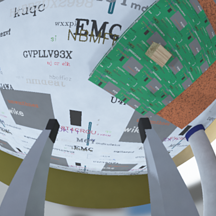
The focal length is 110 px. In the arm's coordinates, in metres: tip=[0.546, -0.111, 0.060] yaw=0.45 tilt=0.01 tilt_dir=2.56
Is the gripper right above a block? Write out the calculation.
Block: pixel (158, 54)
Going straight down, the gripper lands at: (100, 77)
Gap right in the picture: about 0.080 m
Gap up in the picture: about 0.050 m
Picture right, in the arm's axes = (cos(yaw), sin(yaw)) = (cos(0.45), sin(0.45)) = (0.900, 0.435)
Picture up, in the arm's axes = (-sin(yaw), cos(yaw)) = (-0.435, 0.900)
Move = gap right * picture right + gap up * picture up = 0.080 * (0.900, 0.435) + 0.050 * (-0.435, 0.900) = (0.050, 0.080) m
Target = tip + move = (0.546, -0.111) + (0.050, 0.080) = (0.596, -0.031) m
Length of the move = sqrt(0.050^2 + 0.080^2) = 0.094 m
Lined up (within 0.02 m)? 0.094 >= 0.02, so no
